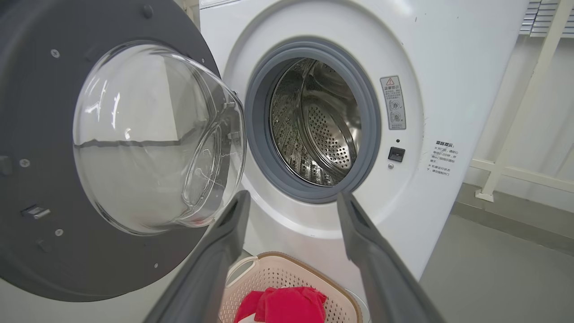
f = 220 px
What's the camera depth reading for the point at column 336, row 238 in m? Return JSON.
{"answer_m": 0.496}

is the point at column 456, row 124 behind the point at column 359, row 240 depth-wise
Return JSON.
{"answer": true}

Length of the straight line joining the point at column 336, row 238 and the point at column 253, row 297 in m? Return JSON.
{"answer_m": 0.279}

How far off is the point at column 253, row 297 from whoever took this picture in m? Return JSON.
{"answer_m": 0.579}

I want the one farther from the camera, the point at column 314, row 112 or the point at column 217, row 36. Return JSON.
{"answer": "point at column 314, row 112"}

